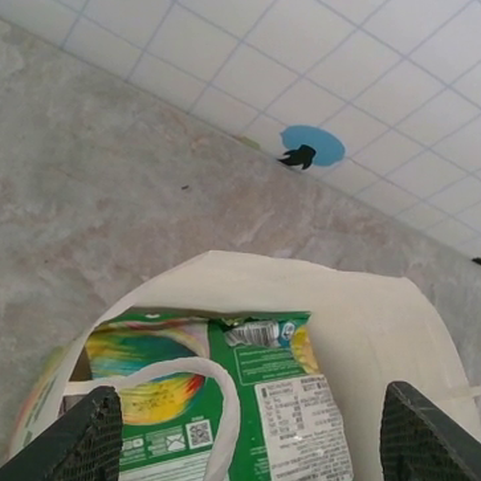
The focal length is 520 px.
With x growing to the right, is centre_x minus the bag at (379,323)'s x greater than zero?
no

Would turning the camera to the right make the bag at (379,323) drift toward the edge of the frame?
no

